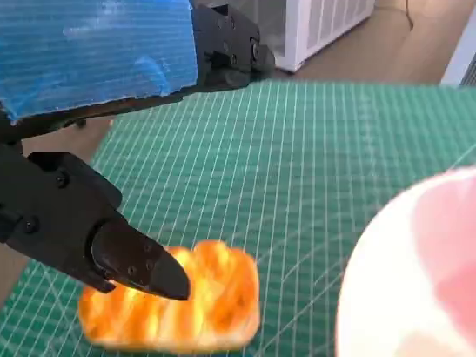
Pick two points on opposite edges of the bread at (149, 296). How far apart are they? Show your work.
True size ≈ 10.6 cm
Opposite edges: (81, 296), (258, 296)
Size in the image = 258 - 81 = 177 px
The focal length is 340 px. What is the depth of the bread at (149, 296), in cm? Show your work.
Distance from the camera = focal length × true size / size in the image = 340 × 10.6 / 177 = 20.4 cm
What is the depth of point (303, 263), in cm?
24.6
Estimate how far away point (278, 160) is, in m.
0.317
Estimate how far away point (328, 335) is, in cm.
21.2
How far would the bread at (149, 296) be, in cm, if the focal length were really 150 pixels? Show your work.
Distance from the camera = focal length × true size / size in the image = 150 × 10.6 / 177 = 9.0 cm
